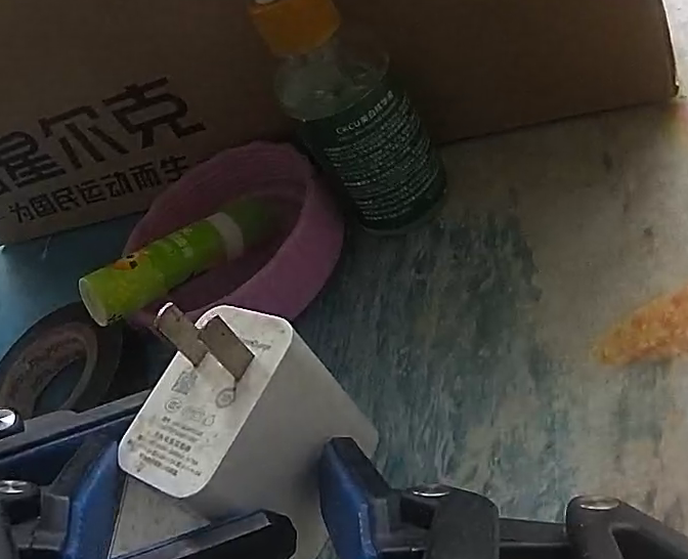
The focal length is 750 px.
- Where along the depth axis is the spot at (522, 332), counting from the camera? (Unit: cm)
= 19.1
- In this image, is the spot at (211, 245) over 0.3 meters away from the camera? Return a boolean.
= False
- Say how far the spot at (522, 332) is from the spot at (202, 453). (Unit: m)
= 0.099
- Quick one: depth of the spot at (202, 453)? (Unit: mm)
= 121
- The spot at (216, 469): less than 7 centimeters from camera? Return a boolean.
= False
